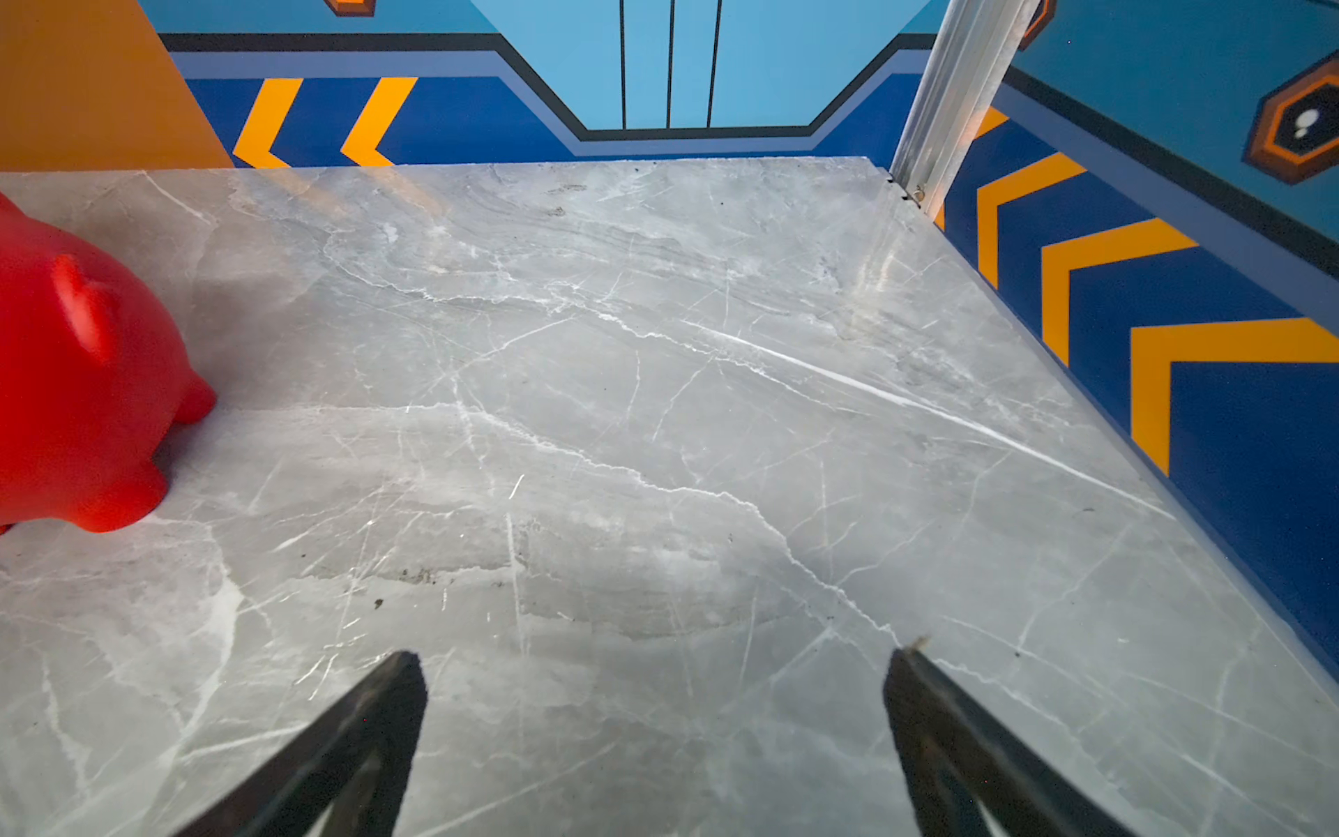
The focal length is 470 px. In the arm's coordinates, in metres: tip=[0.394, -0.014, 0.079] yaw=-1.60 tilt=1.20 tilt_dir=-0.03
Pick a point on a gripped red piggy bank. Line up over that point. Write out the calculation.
Gripped red piggy bank: pixel (100, 381)
Going straight down, the gripper lands at: (652, 742)
Offset right in the picture ≈ -0.190 m
Offset up in the picture ≈ 0.084 m
Picture right, in the arm's axes = (cos(yaw), sin(yaw)) = (cos(-1.60), sin(-1.60)) = (-0.029, -1.000)
Picture up, in the arm's axes = (-sin(yaw), cos(yaw)) = (1.000, -0.029)
Move = offset right × picture right + offset up × picture up = -0.190 × (-0.029, -1.000) + 0.084 × (1.000, -0.029) = (0.090, 0.188) m
New position = tip + move = (0.394, -0.014) + (0.090, 0.188) = (0.484, 0.174) m
Length of the move = √(0.090² + 0.188²) = 0.208 m
Lined up to begin with (within 0.02 m)? 0.208 ≥ 0.02, so no
